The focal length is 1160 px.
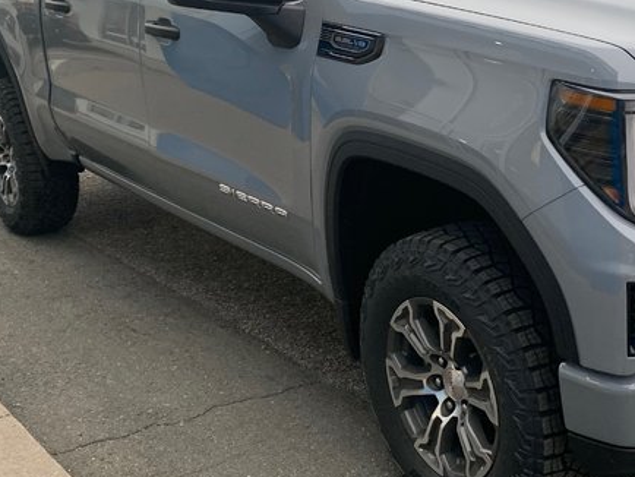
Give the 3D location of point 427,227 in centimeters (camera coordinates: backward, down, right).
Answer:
(-342, -3, 33)

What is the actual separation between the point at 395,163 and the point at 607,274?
76 cm

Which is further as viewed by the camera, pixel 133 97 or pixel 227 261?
pixel 227 261

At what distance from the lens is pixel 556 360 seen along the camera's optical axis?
9.12 ft

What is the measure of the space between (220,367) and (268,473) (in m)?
0.89

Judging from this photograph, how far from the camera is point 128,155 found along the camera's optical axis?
15.4ft

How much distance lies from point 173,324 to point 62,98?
112 centimetres

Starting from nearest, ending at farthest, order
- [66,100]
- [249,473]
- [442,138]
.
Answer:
[442,138], [249,473], [66,100]

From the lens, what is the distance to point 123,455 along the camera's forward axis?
3864 mm

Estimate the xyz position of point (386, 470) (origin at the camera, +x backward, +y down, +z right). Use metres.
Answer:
(-3.56, 0.70, 0.21)

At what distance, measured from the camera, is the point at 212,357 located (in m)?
4.56

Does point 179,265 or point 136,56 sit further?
point 179,265

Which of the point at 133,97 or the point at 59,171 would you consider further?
the point at 59,171

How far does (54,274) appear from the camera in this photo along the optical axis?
18.7ft

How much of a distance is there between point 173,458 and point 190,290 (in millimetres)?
1575

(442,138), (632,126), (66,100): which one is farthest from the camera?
(66,100)

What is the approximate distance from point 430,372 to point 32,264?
3.19 m

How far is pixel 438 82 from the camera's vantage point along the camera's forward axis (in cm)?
287

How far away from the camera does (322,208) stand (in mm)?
3421

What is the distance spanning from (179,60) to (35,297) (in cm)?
177

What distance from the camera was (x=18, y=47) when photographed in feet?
18.3

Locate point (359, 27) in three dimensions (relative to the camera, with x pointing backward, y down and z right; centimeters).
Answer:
(-316, -58, 11)

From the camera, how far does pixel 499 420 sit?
112 inches
